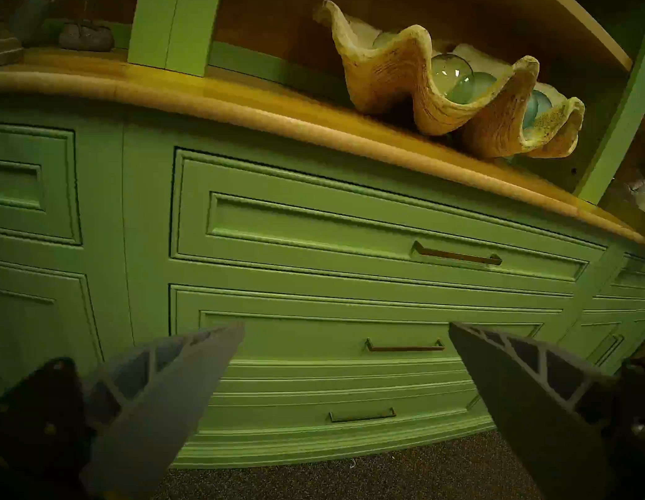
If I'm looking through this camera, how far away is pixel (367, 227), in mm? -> Around 398mm
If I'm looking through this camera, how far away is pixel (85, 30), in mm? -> Around 387mm
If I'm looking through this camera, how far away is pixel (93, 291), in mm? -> Around 370mm
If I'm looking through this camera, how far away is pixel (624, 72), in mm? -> Around 498mm
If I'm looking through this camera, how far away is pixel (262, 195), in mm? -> Around 344mm
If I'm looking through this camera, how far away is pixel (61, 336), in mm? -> Around 401mm
